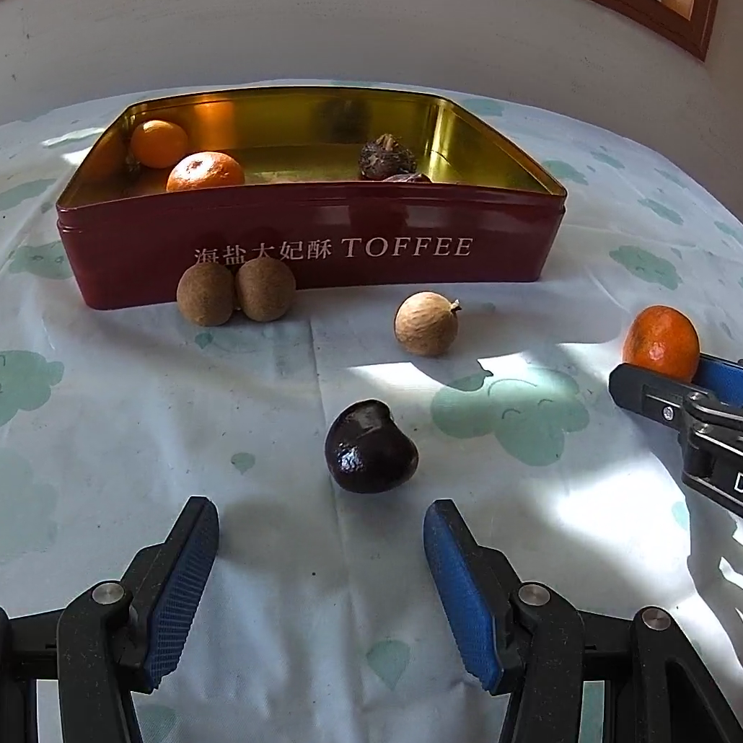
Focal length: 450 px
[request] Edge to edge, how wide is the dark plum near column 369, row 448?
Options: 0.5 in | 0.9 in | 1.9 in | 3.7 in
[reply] 0.9 in
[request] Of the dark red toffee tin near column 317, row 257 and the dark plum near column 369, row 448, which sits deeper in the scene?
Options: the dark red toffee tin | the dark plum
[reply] the dark red toffee tin
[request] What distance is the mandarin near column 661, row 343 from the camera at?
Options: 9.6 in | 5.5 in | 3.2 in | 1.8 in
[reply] 5.5 in
